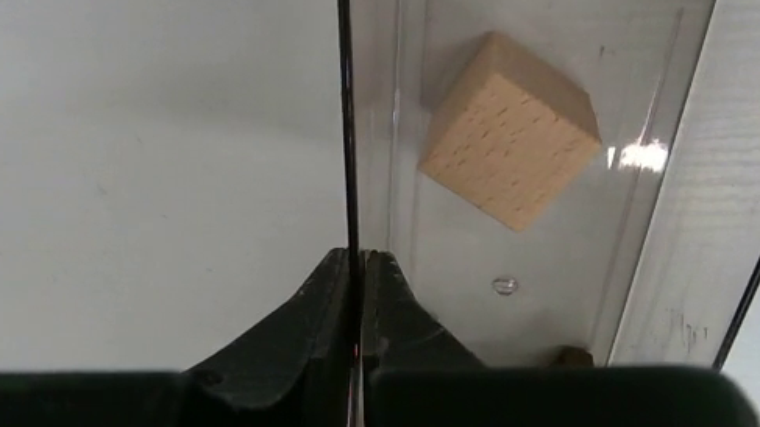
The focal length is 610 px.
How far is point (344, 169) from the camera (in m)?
0.181
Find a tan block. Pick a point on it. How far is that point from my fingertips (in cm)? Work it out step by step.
Where the fingertips would meet: pixel (358, 262), depth ≈ 14.9 cm
Tan block: pixel (514, 133), depth ≈ 13.6 cm
Ahead = object depth − fingertip depth = 13.6 − 14.9 = -1.3 cm
Right of the fingertips ≈ 3.5 cm
Down from the fingertips ≈ -3.0 cm
Straight-line distance = √(ahead² + right² + down²) = √((-1.3)² + 3.5² + (-3.0)²) = 4.8 cm
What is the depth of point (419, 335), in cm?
9.0
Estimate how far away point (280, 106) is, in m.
0.174
